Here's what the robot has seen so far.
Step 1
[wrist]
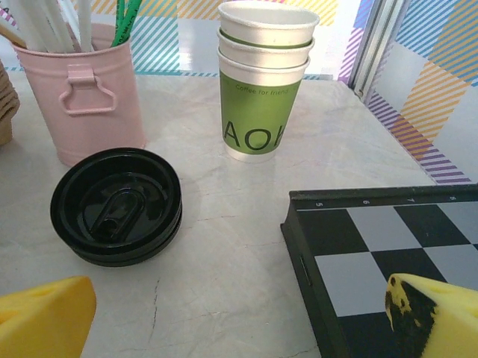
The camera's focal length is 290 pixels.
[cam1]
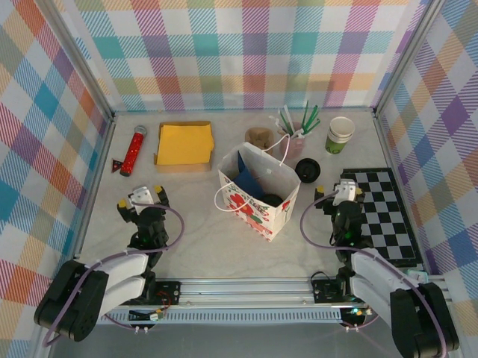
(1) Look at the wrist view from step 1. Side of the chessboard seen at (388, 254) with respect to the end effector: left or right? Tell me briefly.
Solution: Looks like right.
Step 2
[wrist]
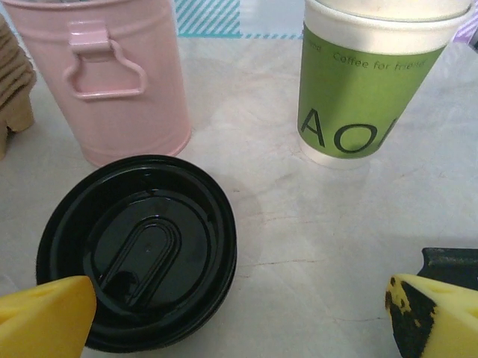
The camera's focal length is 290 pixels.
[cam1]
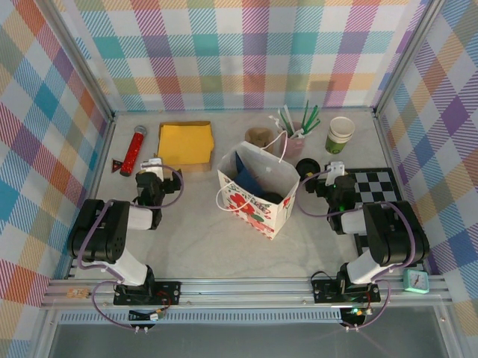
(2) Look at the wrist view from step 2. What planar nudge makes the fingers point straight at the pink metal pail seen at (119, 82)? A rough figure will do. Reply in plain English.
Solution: Needs 7 centimetres to the left and 5 centimetres up to point at the pink metal pail seen at (119, 82).
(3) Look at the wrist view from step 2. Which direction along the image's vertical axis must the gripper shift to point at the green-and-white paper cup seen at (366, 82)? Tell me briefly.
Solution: Up, in its own frame.
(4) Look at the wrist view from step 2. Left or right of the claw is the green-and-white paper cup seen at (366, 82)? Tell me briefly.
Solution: Right.
